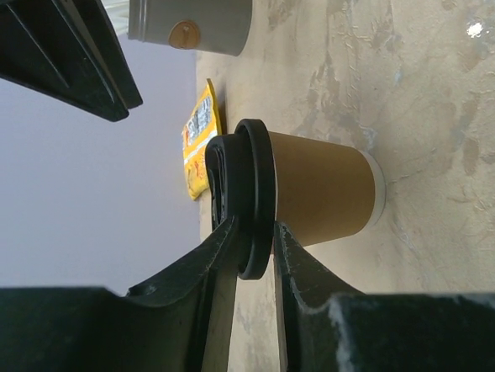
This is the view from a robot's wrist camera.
For the kraft cup near [329, 183], what's the left/right correction for the gripper in mm? Roughly is fine. Answer in JSON. Positive means right.
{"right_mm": 41}
Forward gap along the gripper's axis between gripper tips and the kraft cup near [329, 183] in mm? Roughly is fine. Answer in JSON.
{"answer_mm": 42}
